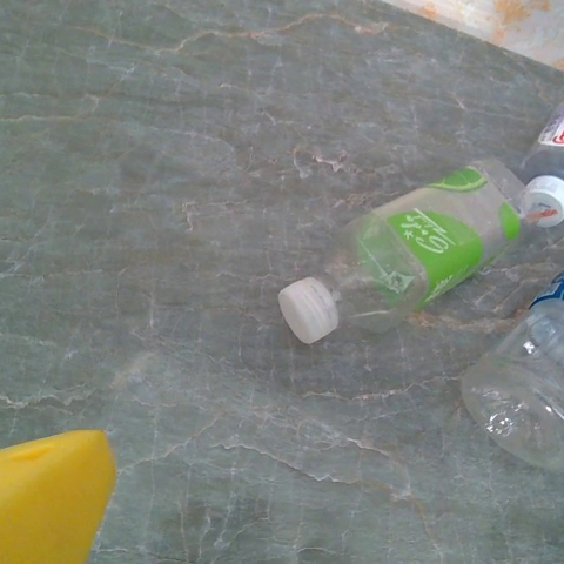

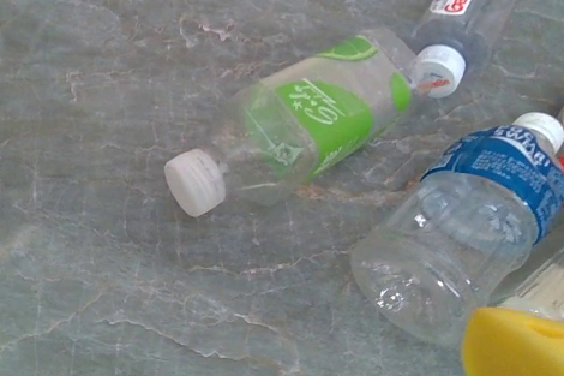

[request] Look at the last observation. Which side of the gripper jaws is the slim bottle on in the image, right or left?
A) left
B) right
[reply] B
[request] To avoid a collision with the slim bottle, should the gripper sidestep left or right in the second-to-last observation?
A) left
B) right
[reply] A
